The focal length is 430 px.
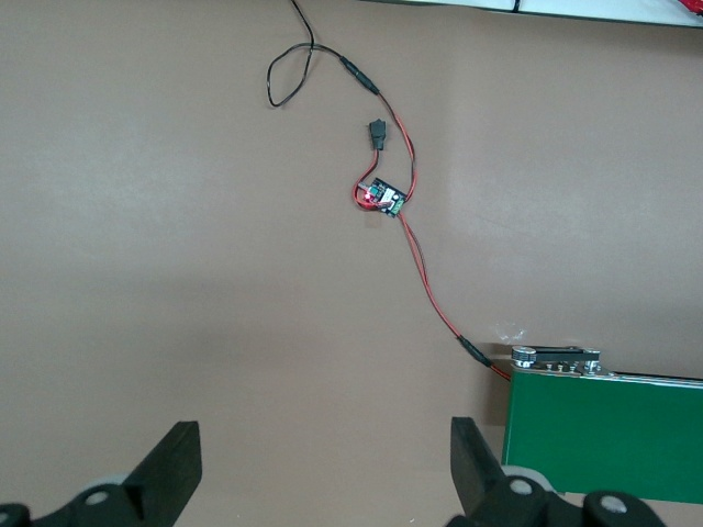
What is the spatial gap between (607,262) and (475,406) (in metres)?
0.27

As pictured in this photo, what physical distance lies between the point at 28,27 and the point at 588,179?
2.532 feet

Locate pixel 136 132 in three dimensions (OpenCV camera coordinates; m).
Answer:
(-0.295, -0.184, 0.571)

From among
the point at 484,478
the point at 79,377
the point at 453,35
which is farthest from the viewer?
the point at 79,377

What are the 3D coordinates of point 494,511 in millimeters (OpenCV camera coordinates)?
(32, 55, 96)

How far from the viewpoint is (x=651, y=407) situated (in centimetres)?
52.2

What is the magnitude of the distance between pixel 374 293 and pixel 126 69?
448mm

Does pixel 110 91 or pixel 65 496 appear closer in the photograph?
pixel 110 91

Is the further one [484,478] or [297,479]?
[297,479]

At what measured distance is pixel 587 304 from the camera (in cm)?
58.3

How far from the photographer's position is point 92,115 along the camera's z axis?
569 millimetres

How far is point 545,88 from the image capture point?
0.56 metres

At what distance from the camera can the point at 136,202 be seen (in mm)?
579

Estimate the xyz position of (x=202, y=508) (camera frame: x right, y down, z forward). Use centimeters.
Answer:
(-22.1, 34.9, 61.2)

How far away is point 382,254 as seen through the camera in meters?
0.58

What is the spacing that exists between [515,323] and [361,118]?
34.9 cm

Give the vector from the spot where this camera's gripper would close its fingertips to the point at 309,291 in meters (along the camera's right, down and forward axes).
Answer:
(-0.053, -0.030, 0.423)

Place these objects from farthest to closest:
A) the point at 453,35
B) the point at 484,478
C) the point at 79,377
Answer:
1. the point at 79,377
2. the point at 453,35
3. the point at 484,478

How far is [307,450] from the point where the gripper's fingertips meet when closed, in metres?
0.49

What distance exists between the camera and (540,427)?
1.735 ft

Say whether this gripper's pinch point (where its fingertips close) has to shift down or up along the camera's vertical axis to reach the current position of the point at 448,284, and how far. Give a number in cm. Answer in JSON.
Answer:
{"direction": "up", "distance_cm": 4.0}

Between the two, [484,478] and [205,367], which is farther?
[205,367]

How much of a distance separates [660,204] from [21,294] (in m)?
0.89

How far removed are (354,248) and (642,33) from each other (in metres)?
0.47

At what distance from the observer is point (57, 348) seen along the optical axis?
1.955 feet

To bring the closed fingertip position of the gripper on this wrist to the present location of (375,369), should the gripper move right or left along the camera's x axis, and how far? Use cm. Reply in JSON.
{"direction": "right", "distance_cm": 3.8}

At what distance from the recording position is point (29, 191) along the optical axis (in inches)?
22.77
